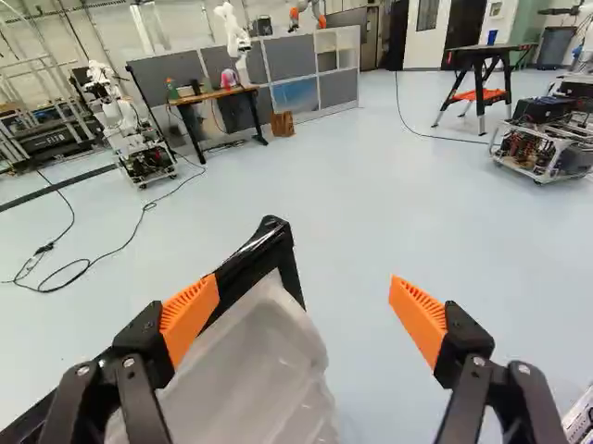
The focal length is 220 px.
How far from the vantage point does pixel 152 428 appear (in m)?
0.077

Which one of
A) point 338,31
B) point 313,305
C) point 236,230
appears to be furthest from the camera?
point 338,31

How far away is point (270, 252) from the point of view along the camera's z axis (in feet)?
0.826

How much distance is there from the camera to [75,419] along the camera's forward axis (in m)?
0.077

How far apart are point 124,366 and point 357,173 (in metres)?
2.216

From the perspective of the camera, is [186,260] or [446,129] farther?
[446,129]

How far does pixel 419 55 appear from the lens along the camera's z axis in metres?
7.698

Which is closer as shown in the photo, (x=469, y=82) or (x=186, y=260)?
(x=186, y=260)

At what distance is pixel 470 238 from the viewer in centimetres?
131.1

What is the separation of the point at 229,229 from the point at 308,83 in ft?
10.344

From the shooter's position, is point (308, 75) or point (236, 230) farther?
point (308, 75)

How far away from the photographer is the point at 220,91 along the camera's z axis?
2816 mm

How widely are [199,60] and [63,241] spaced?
254.5 cm

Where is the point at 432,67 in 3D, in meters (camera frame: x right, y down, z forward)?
(4.313, -5.641, 7.459)

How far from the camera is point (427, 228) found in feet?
4.667

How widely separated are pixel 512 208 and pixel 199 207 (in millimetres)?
2435

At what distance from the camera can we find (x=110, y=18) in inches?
202.93

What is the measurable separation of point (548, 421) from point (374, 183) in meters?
2.004

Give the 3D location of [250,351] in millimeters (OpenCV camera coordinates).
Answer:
(-59, 129, 236)

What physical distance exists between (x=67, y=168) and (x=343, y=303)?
498.3 cm

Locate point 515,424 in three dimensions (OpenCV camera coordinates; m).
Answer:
(0.089, 0.082, 0.089)

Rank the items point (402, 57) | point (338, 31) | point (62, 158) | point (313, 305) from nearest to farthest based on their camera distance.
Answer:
point (313, 305) → point (338, 31) → point (62, 158) → point (402, 57)

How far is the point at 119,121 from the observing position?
6.892ft
